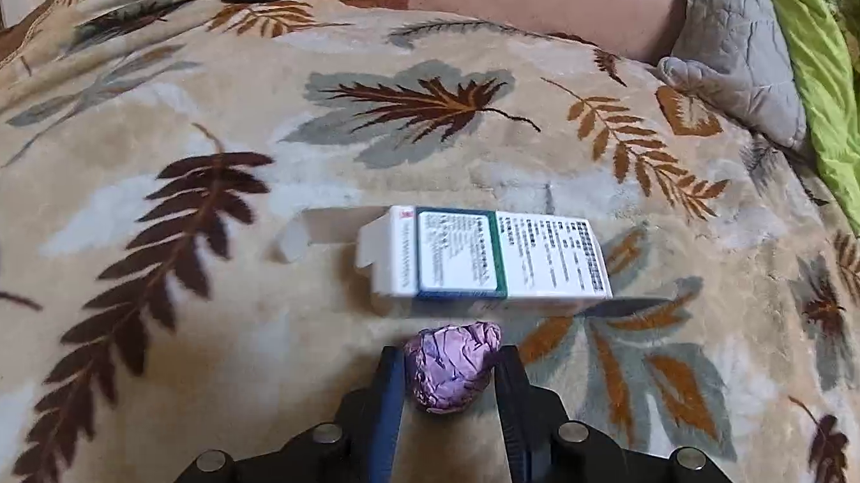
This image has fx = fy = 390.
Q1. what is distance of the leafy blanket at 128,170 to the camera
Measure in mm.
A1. 143 mm

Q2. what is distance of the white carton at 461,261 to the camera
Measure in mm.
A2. 125 mm

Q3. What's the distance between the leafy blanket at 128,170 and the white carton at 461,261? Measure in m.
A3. 0.171 m

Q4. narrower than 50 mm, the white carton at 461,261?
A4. yes

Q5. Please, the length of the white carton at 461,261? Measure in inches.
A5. 3.5 in

